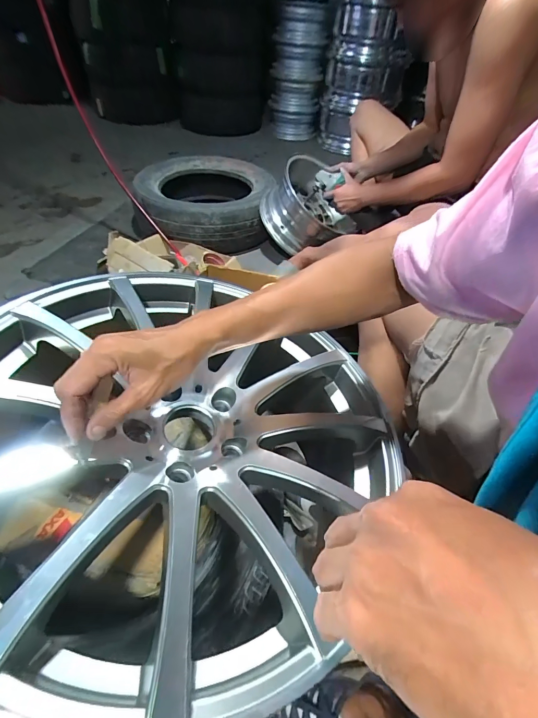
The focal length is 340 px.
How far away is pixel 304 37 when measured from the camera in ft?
6.661

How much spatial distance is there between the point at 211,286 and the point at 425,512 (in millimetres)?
463

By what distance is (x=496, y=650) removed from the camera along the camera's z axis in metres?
0.089

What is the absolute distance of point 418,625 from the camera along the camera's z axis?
11.0 cm

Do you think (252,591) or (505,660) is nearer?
(505,660)

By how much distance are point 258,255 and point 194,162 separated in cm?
55.4

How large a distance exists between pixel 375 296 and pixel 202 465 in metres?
0.262

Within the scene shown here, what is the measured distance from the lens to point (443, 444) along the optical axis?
0.461 meters

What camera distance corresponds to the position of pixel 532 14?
1.982ft

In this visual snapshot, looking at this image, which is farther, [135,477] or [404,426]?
[404,426]

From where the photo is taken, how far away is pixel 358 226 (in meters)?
1.214

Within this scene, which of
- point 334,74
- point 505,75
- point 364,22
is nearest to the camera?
point 505,75

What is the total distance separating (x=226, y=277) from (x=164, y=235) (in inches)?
16.82

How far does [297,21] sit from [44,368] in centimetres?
258.4

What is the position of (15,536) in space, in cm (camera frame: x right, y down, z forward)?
(-30.4, 21.3, 41.2)

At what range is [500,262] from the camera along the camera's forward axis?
24.4 cm

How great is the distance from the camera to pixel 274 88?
7.529 feet

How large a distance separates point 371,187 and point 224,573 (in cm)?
100.3

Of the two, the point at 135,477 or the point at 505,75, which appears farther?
the point at 505,75

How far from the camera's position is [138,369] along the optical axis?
1.027 feet

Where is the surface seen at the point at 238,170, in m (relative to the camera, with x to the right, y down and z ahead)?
(-0.130, -0.805, 1.467)

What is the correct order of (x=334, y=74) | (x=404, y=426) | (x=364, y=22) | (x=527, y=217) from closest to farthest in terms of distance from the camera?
(x=527, y=217), (x=404, y=426), (x=364, y=22), (x=334, y=74)

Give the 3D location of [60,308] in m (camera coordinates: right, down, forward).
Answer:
(-0.277, -0.067, 0.455)
